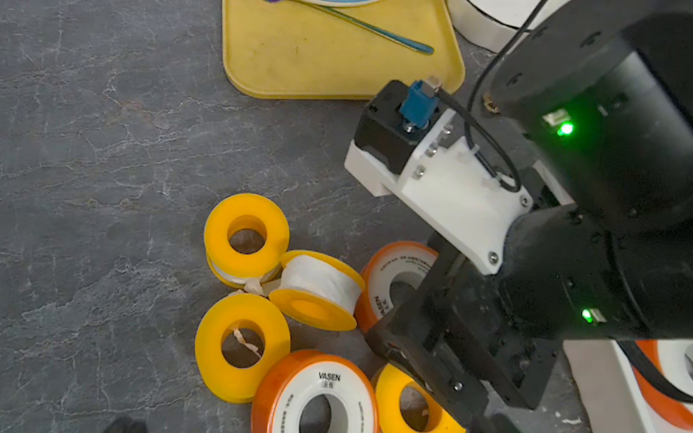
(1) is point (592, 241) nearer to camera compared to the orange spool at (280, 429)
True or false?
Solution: True
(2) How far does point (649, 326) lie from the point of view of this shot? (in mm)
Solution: 188 mm
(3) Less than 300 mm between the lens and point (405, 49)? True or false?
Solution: False
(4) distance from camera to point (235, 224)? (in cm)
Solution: 32.9 cm
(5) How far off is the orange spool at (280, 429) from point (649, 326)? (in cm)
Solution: 17.9 cm
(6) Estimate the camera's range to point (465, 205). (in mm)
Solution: 231 mm
